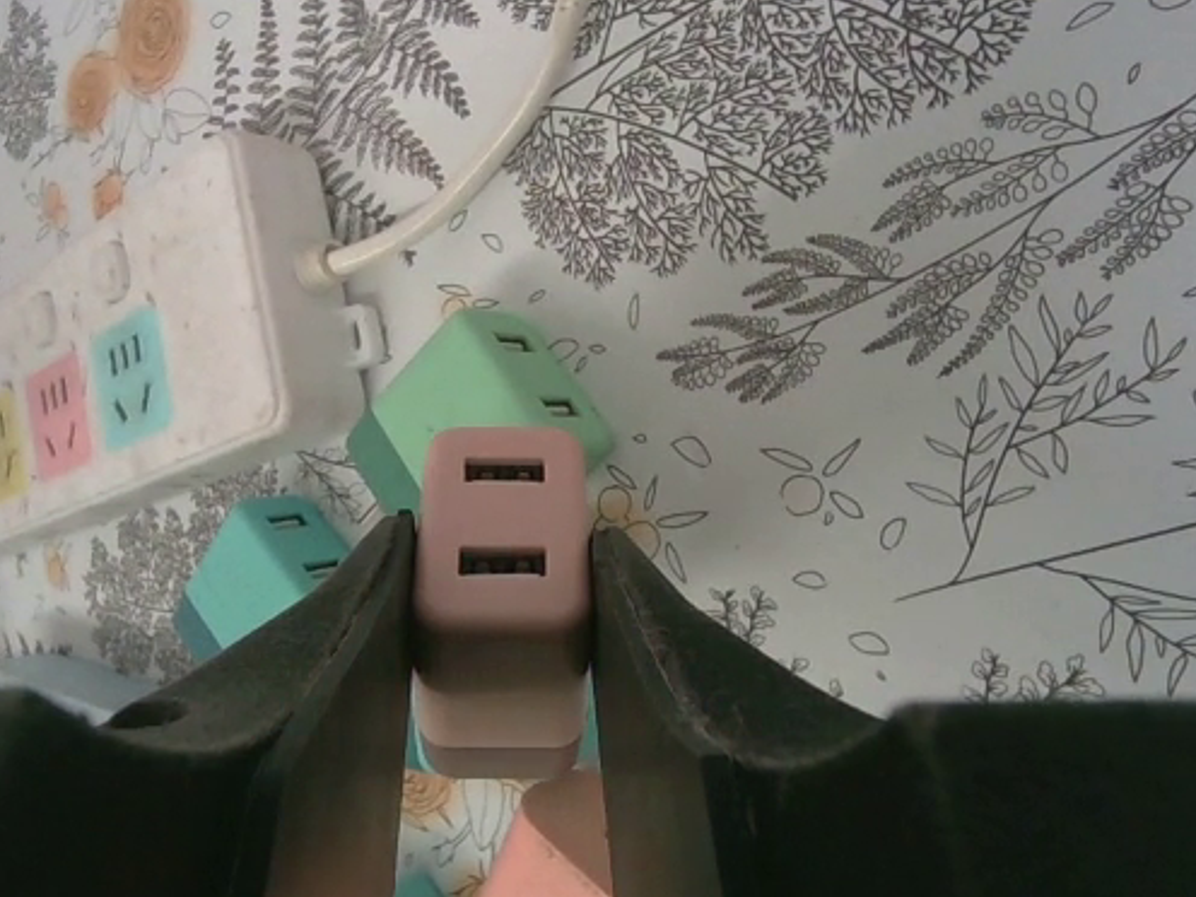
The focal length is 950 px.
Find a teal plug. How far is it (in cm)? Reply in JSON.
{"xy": [278, 548], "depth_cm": 23.7}
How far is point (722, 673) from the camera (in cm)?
8.7
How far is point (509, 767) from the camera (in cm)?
15.0
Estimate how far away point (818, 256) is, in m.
0.176
